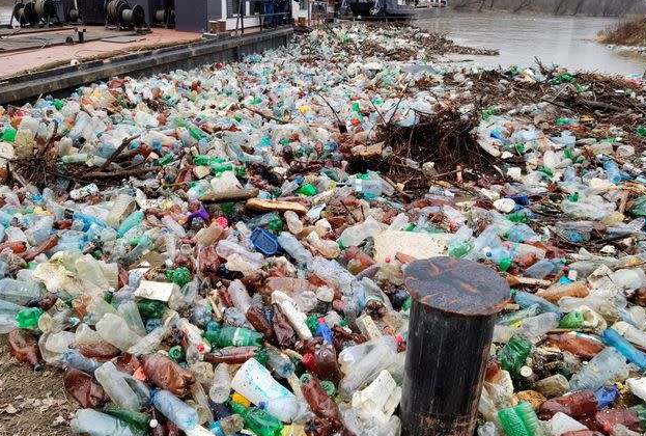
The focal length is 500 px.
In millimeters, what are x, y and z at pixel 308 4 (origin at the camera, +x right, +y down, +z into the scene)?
(-609, -8876, 20430)

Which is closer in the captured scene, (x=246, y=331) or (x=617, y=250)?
(x=246, y=331)

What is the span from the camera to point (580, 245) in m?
4.03

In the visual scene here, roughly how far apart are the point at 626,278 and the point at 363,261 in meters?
1.71

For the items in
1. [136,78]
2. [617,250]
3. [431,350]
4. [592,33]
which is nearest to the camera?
[431,350]

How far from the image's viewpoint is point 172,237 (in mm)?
3328

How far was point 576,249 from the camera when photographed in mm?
3976

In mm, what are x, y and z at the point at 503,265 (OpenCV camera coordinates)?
(1220, 316, 3440)

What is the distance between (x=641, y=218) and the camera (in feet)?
15.0

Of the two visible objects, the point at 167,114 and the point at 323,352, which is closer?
the point at 323,352

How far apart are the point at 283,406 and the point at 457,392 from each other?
69cm

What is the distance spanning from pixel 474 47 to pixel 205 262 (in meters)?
21.1

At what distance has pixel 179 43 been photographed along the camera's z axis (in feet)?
33.2

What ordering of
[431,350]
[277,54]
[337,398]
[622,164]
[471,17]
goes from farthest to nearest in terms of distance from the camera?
[471,17], [277,54], [622,164], [337,398], [431,350]

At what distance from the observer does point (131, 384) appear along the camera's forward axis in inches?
85.2

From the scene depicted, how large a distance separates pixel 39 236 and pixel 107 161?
52.9 inches

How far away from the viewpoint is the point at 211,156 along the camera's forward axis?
16.2 feet

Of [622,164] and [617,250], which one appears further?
[622,164]

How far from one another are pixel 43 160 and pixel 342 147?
119 inches

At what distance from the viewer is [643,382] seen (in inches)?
89.7

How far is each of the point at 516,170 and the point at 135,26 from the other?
10.7 metres

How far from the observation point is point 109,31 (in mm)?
11738

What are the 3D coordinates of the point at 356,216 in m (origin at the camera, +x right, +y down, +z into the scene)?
(0.27, -0.02, 4.09)
